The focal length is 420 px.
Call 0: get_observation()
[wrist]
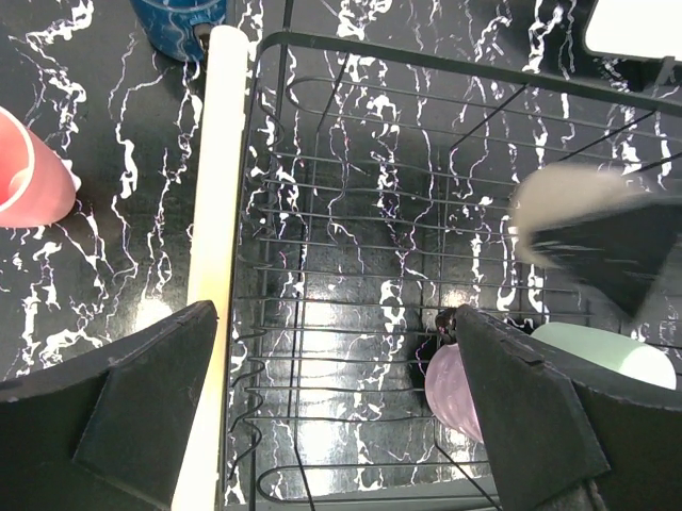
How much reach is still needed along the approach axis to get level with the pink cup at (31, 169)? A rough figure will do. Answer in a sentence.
Moving straight along its axis, the tool tip reaches the level of the pink cup at (31, 169) after 0.13 m.

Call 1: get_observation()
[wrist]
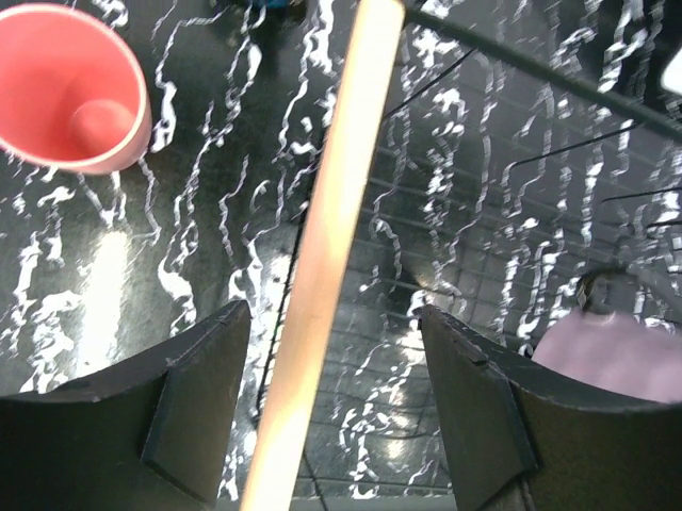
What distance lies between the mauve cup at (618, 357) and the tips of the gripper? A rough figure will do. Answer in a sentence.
The separation between the fingertips and the mauve cup at (618, 357) measures 0.17 m.

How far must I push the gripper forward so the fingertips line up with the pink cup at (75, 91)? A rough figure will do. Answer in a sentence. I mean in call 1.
Counting only the direction the gripper points, the pink cup at (75, 91) is ahead of the jaw tips by 0.18 m.

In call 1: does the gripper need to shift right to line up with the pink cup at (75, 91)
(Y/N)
N

